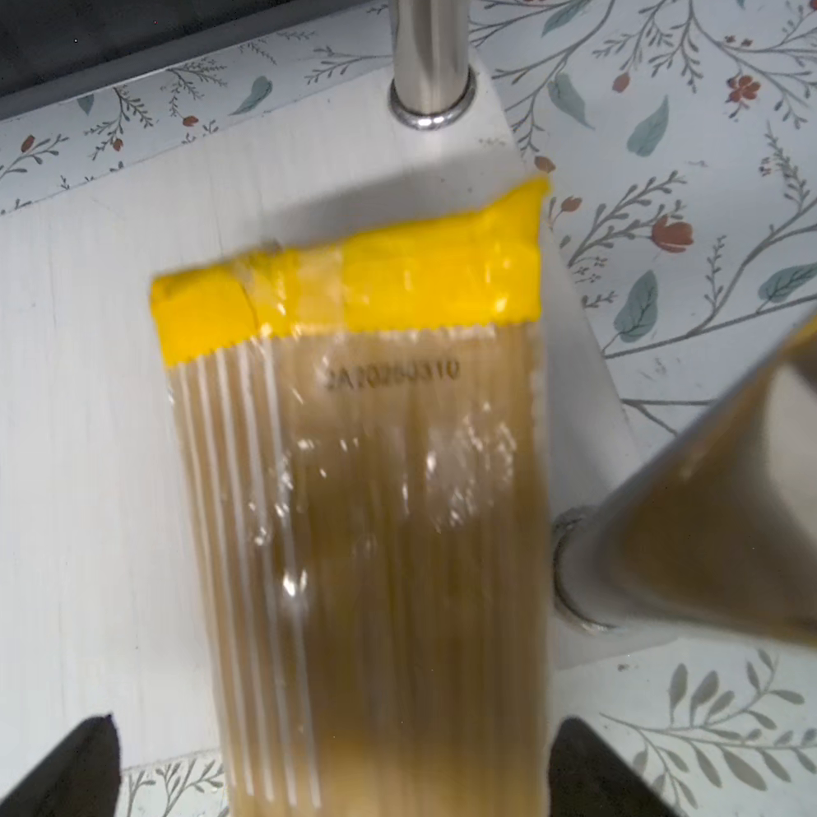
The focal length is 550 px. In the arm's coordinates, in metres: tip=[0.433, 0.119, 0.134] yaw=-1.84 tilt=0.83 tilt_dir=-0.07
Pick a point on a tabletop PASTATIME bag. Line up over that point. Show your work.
Tabletop PASTATIME bag: pixel (342, 777)
Where the gripper would land: (350, 731)
Gap right in the image: about -0.002 m
Gap up in the image: about -0.009 m
Image right, in the arm's axes = (cos(yaw), sin(yaw)) = (cos(-1.84), sin(-1.84)) = (-0.266, -0.964)
Image up, in the arm's axes = (-sin(yaw), cos(yaw)) = (0.964, -0.266)
Move = gap right * image right + gap up * image up = -0.002 * (-0.266, -0.964) + (-0.009) * (0.964, -0.266) = (-0.008, 0.004) m
Target = tip + move = (0.433, 0.119) + (-0.008, 0.004) = (0.425, 0.123) m
Length of the move = sqrt((-0.008)^2 + 0.004^2) = 0.009 m
Lined up before moving (within 0.02 m)? 0.009 < 0.02, so yes
